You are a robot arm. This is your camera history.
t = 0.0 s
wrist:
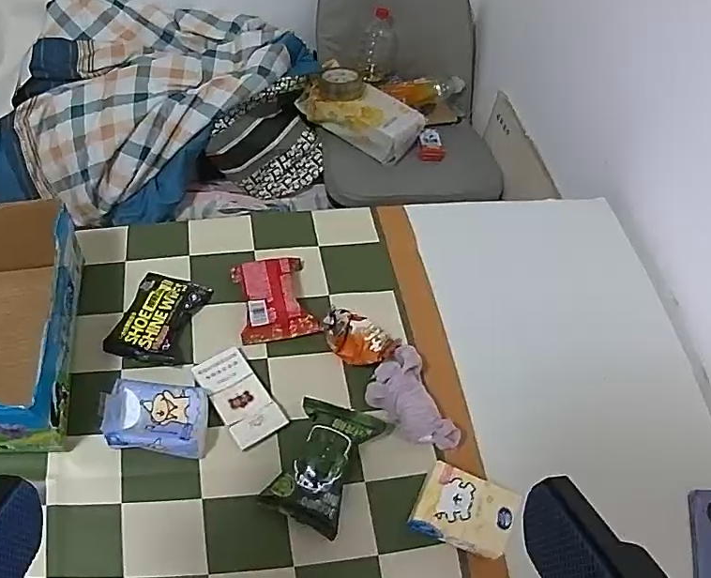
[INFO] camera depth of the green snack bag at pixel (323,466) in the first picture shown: 50 cm
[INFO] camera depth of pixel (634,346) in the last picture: 68 cm
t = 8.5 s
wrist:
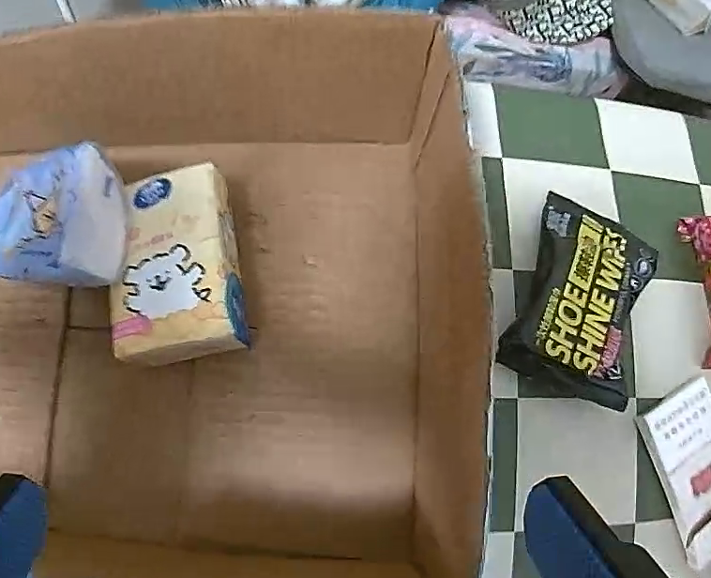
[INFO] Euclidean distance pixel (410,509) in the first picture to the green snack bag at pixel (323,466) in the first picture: 10 cm
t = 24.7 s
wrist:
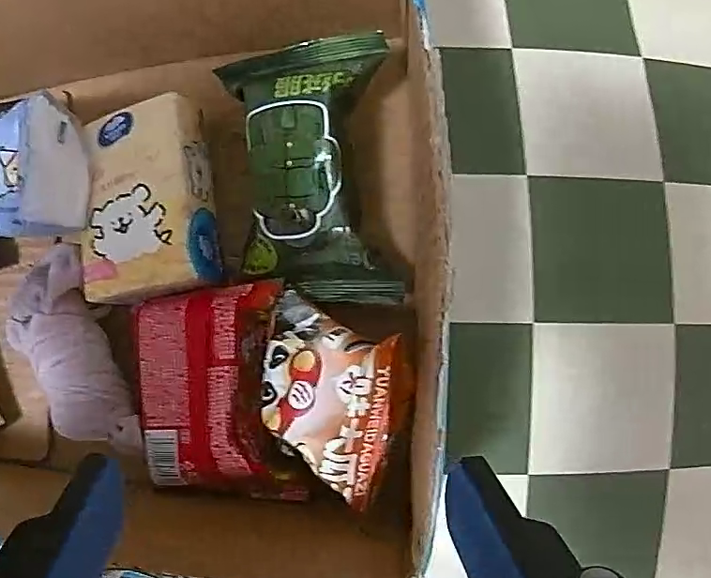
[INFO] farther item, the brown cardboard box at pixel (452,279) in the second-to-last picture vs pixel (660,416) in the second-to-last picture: pixel (660,416) in the second-to-last picture
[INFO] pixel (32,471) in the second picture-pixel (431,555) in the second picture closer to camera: pixel (431,555) in the second picture
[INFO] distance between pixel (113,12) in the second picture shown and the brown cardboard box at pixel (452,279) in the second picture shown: 136 cm
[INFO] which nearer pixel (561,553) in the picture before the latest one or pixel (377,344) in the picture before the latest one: pixel (561,553) in the picture before the latest one
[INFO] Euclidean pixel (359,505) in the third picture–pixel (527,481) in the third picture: 10 cm
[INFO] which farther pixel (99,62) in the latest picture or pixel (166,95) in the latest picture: pixel (99,62) in the latest picture
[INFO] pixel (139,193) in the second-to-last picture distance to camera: 28 cm
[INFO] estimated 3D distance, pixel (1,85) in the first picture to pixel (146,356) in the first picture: 94 cm
